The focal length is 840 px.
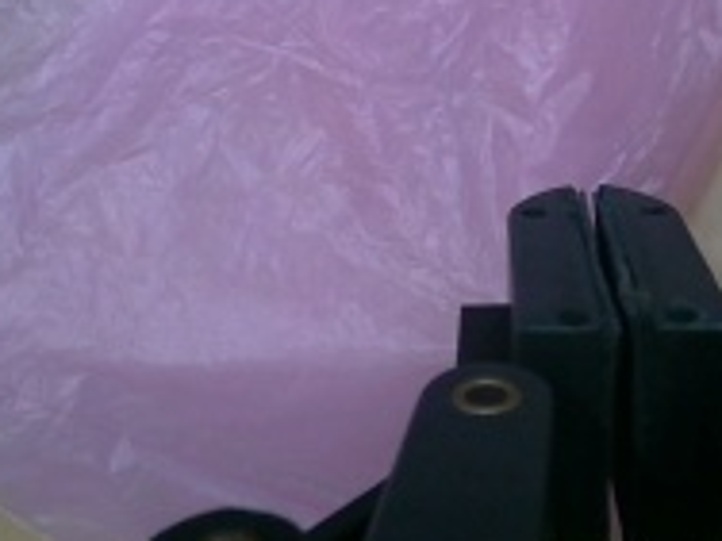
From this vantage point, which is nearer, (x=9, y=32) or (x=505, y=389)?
(x=505, y=389)

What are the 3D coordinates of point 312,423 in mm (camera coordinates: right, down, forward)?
(-5, 18, 105)

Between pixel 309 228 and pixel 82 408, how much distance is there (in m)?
0.036

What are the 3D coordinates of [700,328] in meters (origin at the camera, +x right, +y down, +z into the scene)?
(0.030, 0.005, 0.071)

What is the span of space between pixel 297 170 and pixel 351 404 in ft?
0.124

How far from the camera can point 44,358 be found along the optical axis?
12.1 cm

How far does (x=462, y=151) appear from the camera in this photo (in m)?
0.117

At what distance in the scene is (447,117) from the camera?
121 millimetres

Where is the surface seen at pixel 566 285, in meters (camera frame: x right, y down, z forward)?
(0.020, 0.002, 0.081)

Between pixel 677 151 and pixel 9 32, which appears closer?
pixel 677 151

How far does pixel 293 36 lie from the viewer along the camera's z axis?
0.451 feet

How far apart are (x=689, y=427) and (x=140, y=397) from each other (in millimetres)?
69

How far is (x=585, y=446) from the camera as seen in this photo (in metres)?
0.075

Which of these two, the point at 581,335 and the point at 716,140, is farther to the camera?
the point at 716,140

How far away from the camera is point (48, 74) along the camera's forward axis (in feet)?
0.492

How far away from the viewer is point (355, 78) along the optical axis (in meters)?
0.130

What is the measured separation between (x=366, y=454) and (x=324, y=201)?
0.121 ft

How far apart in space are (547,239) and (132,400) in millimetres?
58

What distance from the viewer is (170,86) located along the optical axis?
14.0 cm

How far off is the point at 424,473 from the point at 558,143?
0.064 metres

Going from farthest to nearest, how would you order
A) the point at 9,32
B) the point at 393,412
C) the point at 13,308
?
the point at 9,32, the point at 13,308, the point at 393,412

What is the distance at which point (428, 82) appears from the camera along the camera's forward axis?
126 millimetres

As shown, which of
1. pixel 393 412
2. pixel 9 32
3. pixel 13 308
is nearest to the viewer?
pixel 393 412
